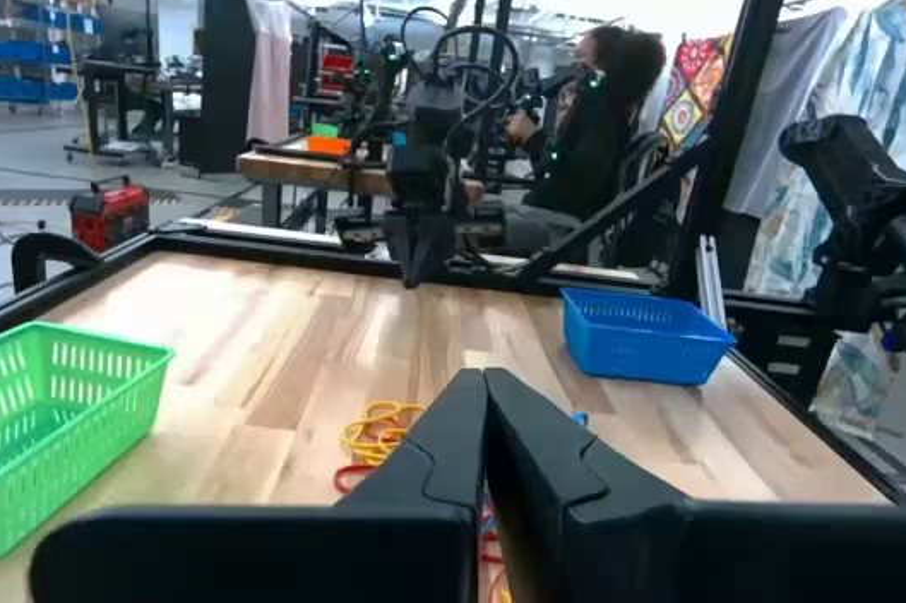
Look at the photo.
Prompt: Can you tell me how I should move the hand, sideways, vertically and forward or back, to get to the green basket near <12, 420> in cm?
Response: left by 29.4 centimetres; down by 14.6 centimetres; forward by 22.0 centimetres

